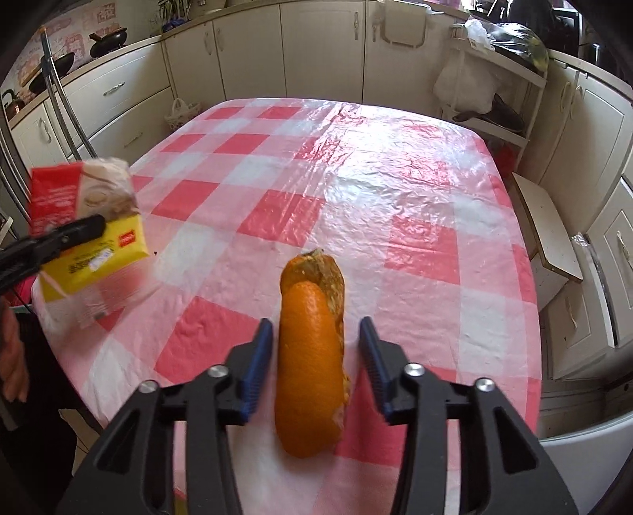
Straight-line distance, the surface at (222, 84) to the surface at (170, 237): 49.3 inches.
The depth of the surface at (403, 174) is 8.5 inches.
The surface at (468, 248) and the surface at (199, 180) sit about 10.3 inches from each other.
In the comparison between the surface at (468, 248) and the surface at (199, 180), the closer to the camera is the surface at (468, 248).
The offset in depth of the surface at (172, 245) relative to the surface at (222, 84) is -30.1 inches.
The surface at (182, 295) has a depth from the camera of 5.7 inches.
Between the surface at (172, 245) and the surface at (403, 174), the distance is 8.7 inches.
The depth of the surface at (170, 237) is 7.0 inches.
